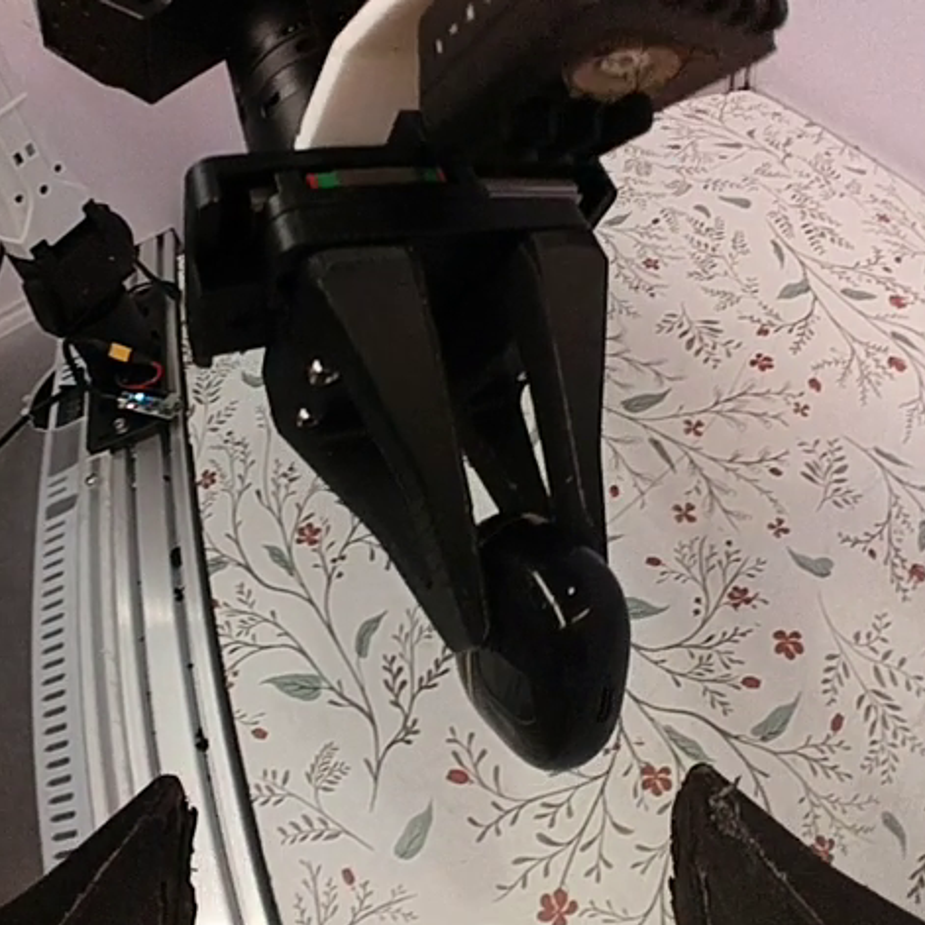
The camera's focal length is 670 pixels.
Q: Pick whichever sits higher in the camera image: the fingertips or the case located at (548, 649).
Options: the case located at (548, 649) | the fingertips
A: the case located at (548, 649)
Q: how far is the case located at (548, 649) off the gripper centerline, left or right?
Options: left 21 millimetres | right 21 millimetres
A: right 21 millimetres
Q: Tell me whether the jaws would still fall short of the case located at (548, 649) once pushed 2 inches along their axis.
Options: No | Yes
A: No
